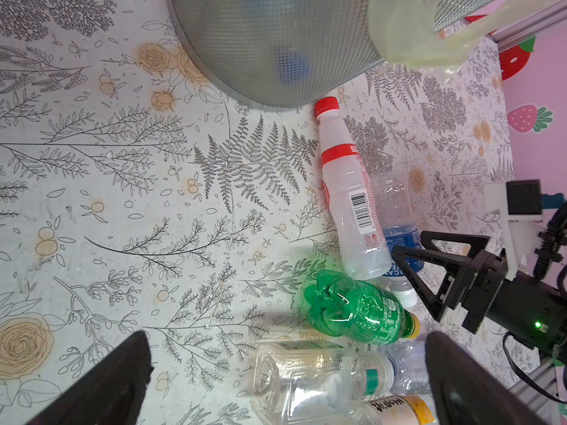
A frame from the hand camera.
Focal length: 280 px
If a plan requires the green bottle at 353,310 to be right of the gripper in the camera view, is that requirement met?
yes
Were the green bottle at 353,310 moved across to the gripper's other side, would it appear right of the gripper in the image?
no
